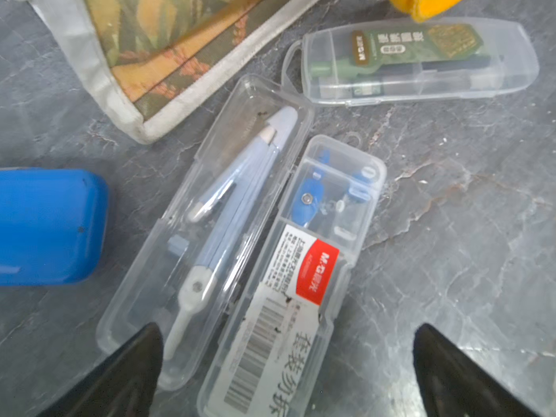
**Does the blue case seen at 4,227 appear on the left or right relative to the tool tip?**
left

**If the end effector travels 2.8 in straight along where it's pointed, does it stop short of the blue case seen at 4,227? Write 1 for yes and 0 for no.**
0

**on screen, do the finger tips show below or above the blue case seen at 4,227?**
below

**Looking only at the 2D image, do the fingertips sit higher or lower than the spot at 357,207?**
lower

